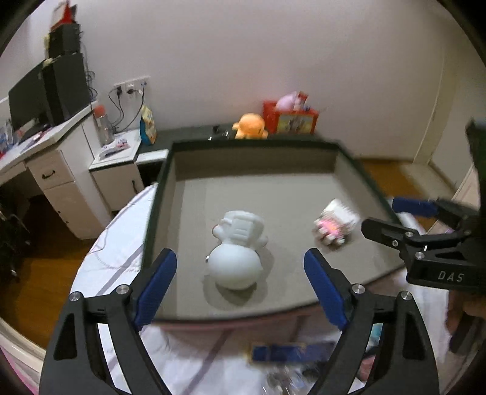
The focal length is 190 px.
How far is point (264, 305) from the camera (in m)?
0.156
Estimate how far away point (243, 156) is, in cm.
28.3
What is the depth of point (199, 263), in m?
0.186
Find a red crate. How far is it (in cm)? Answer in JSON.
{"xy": [277, 121], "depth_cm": 105.8}
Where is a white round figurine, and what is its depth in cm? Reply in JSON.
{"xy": [235, 265], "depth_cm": 15.0}
